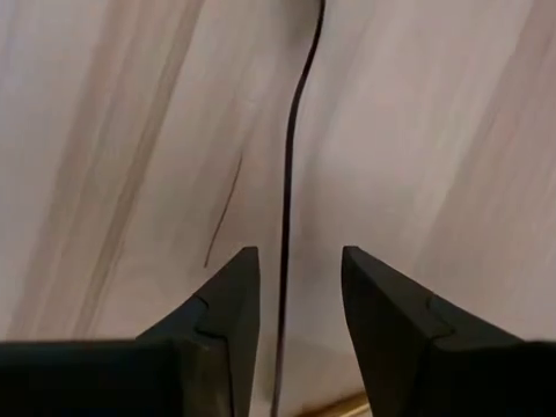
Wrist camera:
Distance of pixel [344, 141] from camera < 29 cm? (Y/N) -> Y
Distance of pixel [506, 328] from camera < 20 cm? (Y/N) -> Y
Distance of pixel [232, 309] from camera < 3.1 cm? (Y/N) -> N
Distance of pixel [227, 17] from camera < 15 cm? (Y/N) -> Y
